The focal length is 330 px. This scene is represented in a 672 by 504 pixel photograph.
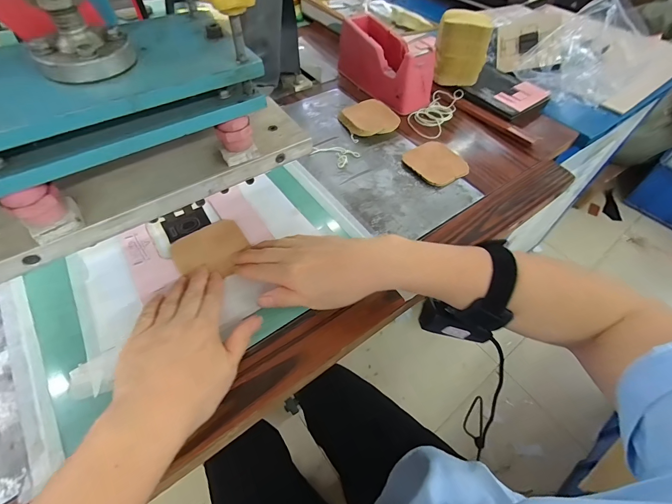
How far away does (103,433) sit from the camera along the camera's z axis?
203 millimetres

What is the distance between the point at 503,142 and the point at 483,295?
35.7 centimetres

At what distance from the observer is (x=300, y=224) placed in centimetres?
41.0

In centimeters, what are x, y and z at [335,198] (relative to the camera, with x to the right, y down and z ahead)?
(0.0, -7.3, 43.6)

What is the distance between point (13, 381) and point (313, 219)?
0.326 metres

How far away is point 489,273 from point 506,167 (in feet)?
0.942

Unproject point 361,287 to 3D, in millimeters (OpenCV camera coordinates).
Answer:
(23, 31, 288)

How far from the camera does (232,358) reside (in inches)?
11.14

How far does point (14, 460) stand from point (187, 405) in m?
0.169

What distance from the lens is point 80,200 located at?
0.284m

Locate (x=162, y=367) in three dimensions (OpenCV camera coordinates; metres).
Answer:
(-0.126, 0.084, 0.244)

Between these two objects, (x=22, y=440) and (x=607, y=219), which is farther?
(x=607, y=219)

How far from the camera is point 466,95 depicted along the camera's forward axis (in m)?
0.559

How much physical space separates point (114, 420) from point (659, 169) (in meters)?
2.208

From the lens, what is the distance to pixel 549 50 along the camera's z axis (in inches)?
21.81

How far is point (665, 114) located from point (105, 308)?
1.933m

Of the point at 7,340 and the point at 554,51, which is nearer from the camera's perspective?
the point at 7,340

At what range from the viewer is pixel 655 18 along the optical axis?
3.833ft

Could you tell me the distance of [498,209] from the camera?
0.435m

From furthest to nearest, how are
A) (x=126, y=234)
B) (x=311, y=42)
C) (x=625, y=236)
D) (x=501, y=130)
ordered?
(x=625, y=236) → (x=311, y=42) → (x=501, y=130) → (x=126, y=234)

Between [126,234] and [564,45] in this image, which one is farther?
[564,45]

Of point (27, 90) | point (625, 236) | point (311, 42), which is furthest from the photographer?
point (625, 236)

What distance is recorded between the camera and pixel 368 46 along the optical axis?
0.539m
